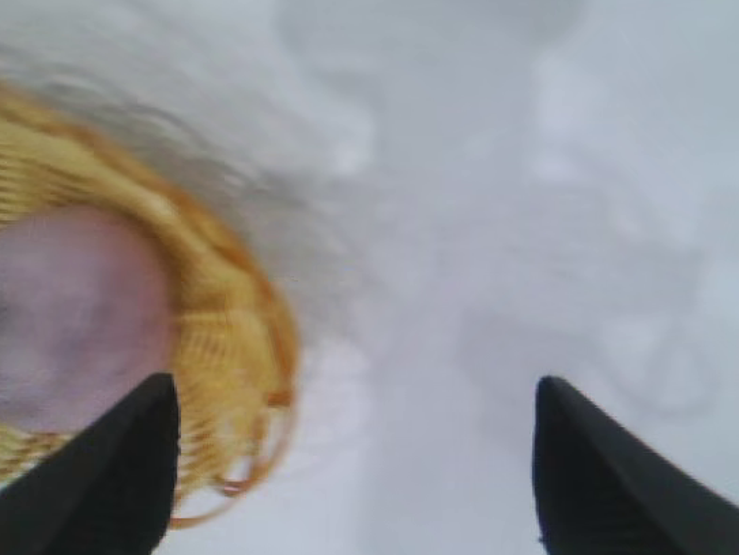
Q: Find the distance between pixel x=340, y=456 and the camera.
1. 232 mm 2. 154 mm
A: 1.
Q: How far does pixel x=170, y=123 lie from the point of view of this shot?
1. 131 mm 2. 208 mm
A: 2.
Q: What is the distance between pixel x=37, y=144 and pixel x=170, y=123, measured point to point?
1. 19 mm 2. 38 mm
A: 2.
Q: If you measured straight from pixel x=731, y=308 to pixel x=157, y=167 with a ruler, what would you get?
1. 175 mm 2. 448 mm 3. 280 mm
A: 1.
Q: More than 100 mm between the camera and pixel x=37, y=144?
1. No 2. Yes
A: 2.
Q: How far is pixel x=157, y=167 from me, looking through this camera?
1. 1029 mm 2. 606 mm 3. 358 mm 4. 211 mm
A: 4.
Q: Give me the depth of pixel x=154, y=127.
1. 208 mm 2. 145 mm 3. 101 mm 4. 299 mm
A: 1.
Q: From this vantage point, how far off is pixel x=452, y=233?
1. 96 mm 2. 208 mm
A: 2.
